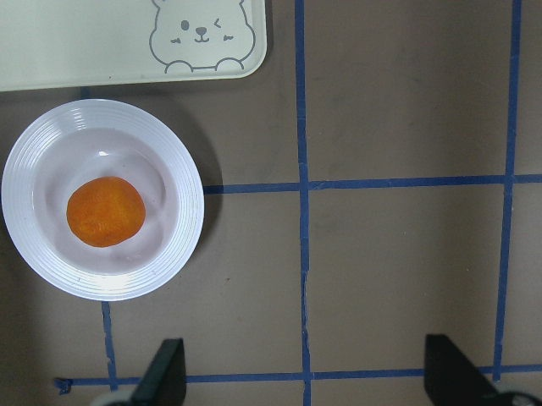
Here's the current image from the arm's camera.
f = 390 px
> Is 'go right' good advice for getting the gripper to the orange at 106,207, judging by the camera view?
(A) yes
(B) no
B
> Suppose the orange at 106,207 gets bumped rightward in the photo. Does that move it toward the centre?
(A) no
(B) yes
B
